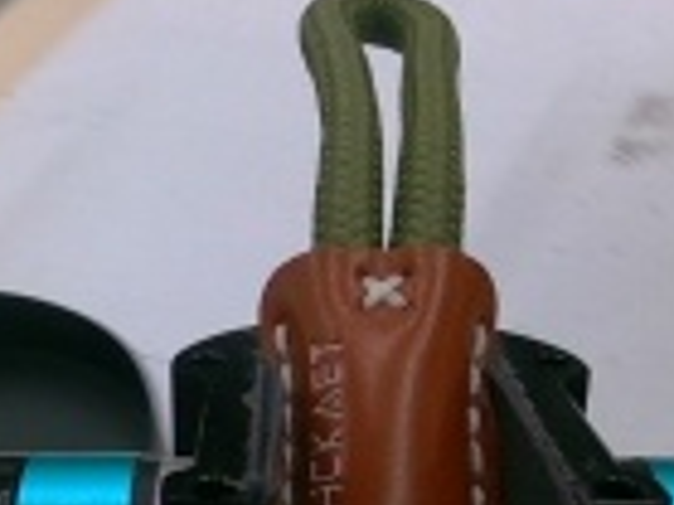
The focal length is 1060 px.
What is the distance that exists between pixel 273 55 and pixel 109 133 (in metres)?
0.090

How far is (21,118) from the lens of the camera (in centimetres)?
49.9

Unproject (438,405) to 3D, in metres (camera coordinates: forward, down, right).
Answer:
(0.094, 0.014, 0.009)

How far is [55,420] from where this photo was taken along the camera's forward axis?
1.171ft

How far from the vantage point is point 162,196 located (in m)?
0.446

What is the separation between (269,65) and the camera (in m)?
0.513

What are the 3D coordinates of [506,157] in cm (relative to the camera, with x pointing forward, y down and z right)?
(44.4, -3.8, 6.9)

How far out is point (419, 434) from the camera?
0.092 meters

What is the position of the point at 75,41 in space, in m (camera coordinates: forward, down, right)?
(0.547, -0.107, -0.135)

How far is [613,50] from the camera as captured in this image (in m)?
0.495

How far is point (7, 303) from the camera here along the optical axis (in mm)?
364

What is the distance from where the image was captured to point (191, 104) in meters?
0.495

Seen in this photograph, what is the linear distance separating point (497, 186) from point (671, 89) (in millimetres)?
97

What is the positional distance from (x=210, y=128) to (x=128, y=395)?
0.167 meters

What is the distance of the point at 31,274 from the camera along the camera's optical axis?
416mm
